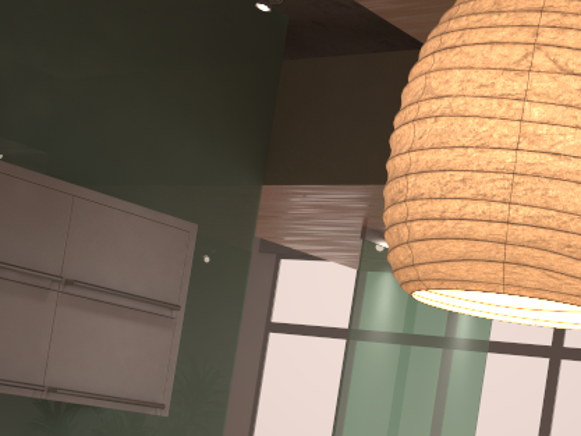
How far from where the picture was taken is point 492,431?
9.59 meters

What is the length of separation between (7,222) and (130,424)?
124cm

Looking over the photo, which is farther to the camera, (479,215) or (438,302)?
(438,302)

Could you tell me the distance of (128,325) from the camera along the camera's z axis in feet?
14.9

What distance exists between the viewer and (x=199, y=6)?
17.6 ft

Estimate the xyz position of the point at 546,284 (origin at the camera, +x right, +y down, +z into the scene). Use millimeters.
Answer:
(305, 78, 1452)

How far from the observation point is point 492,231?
1.46m

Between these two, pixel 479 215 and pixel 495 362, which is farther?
pixel 495 362

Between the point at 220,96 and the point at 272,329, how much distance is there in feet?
20.0

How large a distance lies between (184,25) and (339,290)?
5.90 meters

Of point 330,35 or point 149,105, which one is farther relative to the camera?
point 330,35

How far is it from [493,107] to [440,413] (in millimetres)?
5489

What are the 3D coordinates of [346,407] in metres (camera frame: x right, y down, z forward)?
(0.28, 0.95, 6.16)

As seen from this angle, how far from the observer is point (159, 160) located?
17.0 feet

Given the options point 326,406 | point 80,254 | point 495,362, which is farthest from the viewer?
point 326,406

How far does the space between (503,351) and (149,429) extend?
16.8 feet

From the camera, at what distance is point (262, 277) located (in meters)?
11.6

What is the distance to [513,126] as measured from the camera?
146 cm

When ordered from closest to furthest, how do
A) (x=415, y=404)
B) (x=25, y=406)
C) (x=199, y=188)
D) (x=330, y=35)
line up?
1. (x=25, y=406)
2. (x=199, y=188)
3. (x=330, y=35)
4. (x=415, y=404)

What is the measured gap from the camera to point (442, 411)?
6807mm

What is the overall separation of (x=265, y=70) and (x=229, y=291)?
100 centimetres

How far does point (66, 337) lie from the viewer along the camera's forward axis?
14.2ft

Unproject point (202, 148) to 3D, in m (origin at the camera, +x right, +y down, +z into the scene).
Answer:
(-0.37, -0.29, 5.36)
